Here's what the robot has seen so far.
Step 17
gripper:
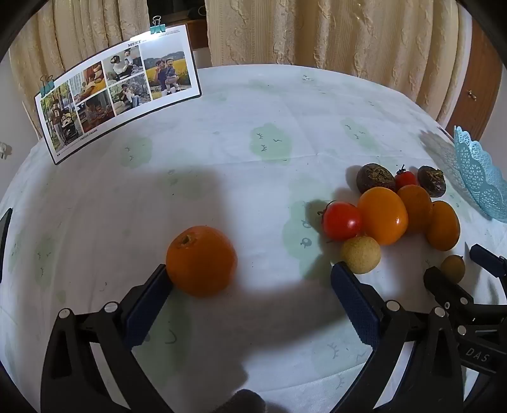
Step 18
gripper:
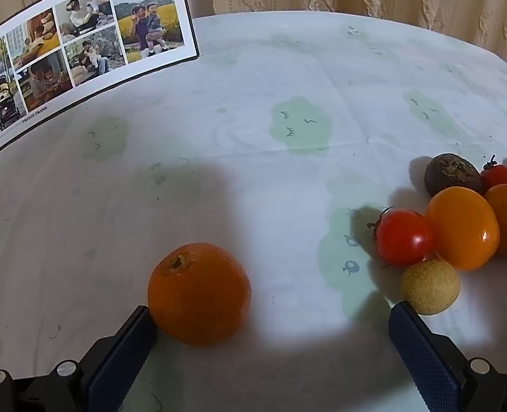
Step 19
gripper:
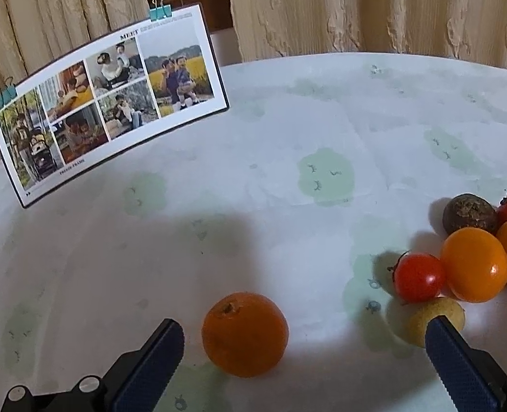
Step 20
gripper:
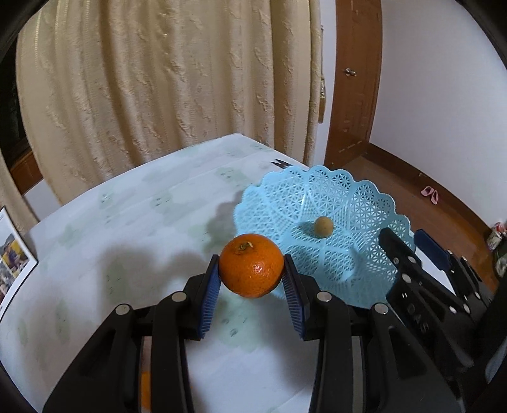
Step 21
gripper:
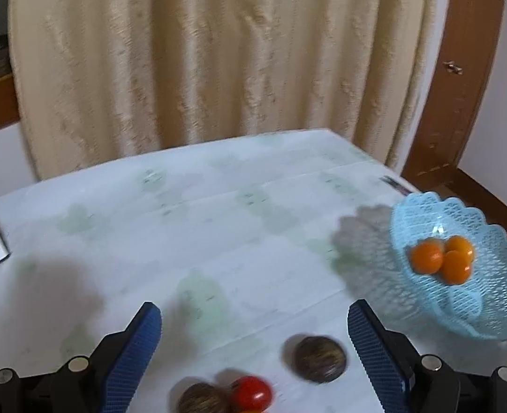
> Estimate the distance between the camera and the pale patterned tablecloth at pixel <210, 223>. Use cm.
About 33.0 centimeters.
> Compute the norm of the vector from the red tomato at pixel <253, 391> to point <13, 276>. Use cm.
I'd say 28.3 centimeters.
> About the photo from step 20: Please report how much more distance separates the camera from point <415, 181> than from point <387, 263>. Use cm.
I'd say 147.1 centimeters.
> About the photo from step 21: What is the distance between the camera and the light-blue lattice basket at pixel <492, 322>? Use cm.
Roughly 21.8 centimeters from the viewpoint.
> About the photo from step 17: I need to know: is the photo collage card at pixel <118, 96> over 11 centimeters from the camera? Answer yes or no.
yes
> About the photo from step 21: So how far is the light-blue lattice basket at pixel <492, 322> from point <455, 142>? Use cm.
Looks like 211.6 centimeters.
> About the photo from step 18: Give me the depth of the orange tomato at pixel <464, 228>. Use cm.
9.9 centimeters.
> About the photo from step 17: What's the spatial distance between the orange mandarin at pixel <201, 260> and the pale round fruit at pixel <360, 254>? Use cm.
Close to 8.6 centimeters.
